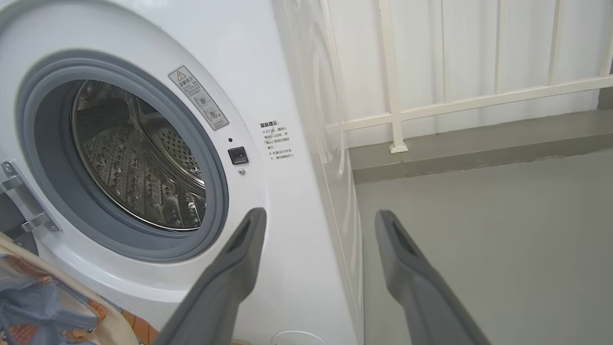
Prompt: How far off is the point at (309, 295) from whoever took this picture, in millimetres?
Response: Around 423mm.

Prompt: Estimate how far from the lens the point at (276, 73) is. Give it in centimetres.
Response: Maybe 27.9cm.

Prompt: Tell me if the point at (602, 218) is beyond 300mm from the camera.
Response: yes

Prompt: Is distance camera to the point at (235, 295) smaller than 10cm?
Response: yes

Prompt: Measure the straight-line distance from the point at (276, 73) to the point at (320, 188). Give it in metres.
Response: Just about 0.141m.

